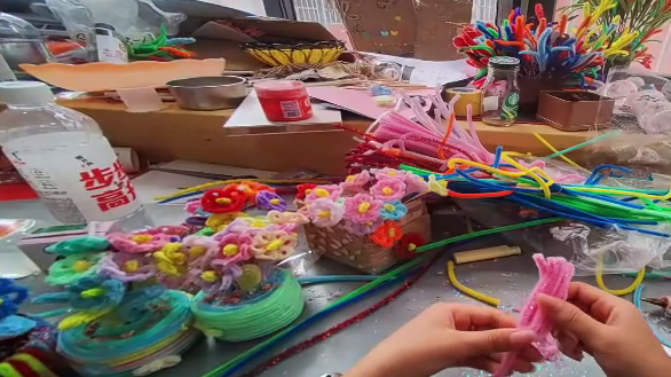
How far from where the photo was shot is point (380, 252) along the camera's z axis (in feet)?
1.344

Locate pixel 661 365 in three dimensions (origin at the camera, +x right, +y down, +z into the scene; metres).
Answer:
(0.182, 0.146, 0.165)

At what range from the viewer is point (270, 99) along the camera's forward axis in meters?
0.538

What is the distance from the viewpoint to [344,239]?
1.375 feet

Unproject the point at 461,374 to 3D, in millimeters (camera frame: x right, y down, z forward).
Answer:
(97, 204, 295)

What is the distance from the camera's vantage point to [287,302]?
1.223 feet

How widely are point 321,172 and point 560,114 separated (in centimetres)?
43.7

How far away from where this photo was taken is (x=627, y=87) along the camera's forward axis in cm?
53.1

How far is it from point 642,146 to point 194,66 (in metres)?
0.722

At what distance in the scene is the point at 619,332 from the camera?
185 millimetres

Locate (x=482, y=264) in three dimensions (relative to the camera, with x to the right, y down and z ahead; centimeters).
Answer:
(16.1, 12.2, 40.8)

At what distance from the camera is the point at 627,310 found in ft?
0.646

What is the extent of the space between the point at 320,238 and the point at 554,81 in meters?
0.501

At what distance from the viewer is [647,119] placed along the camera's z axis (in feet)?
1.330

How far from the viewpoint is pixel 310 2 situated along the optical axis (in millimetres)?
1121
